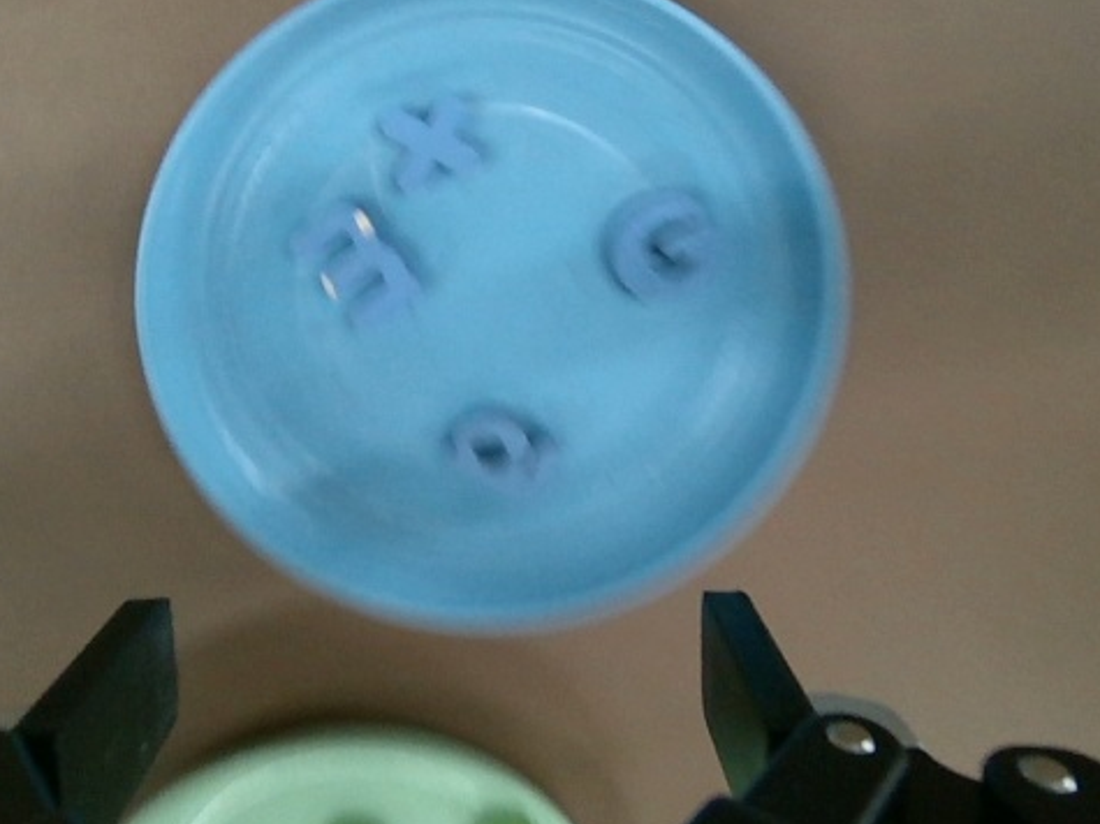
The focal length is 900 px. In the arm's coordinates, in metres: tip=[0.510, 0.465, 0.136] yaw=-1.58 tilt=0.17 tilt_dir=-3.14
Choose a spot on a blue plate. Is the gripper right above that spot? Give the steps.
Blue plate: at (772, 422)
Where the gripper would land: (459, 363)
Offset right in the picture ≈ 0.094 m
Offset up in the picture ≈ -0.013 m
Picture right, in the arm's axes = (cos(yaw), sin(yaw)) = (cos(-1.58), sin(-1.58)) = (-0.009, -1.000)
Picture up, in the arm's axes = (-sin(yaw), cos(yaw)) = (1.000, -0.009)
Move = offset right × picture right + offset up × picture up = 0.094 × (-0.009, -1.000) + (-0.013) × (1.000, -0.009) = (-0.014, -0.094) m
New position = tip + move = (0.510, 0.465) + (-0.014, -0.094) = (0.496, 0.371) m
Distance to move = √((-0.014)² + (-0.094)²) = 0.095 m
Lined up (within 0.02 m)? 0.095 ≥ 0.02, so no
